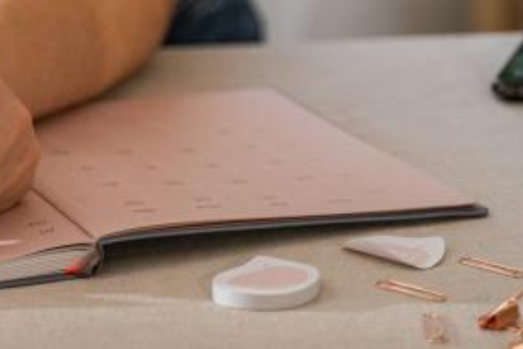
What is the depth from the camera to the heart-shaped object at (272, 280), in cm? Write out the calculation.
Opposite edges: (210, 282), (321, 282)
True size parallel to the image plane ≈ 4.4 cm
Size in the image = 321 − 210 = 111 px
Focal length ≈ 3110 px
Distance from the camera = focal length × true size ÷ size in the image = 3110 × 4.4 ÷ 111 = 123.3 cm
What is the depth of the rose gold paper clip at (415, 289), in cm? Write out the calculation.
Opposite edges: (376, 281), (446, 299)
True size parallel to the image plane ≈ 2.9 cm
Size in the image = √((446 − 376)² + (299 − 281)²) = 72 px
Distance from the camera = focal length × true size ÷ size in the image = 3110 × 2.9 ÷ 72 = 125.3 cm
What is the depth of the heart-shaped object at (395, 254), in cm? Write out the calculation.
Opposite edges: (342, 247), (446, 251)
True size parallel to the image plane ≈ 4.3 cm
Size in the image = √((446 − 342)² + (251 − 247)²) = 104 px
Distance from the camera = focal length × true size ÷ size in the image = 3110 × 4.3 ÷ 104 = 128.6 cm
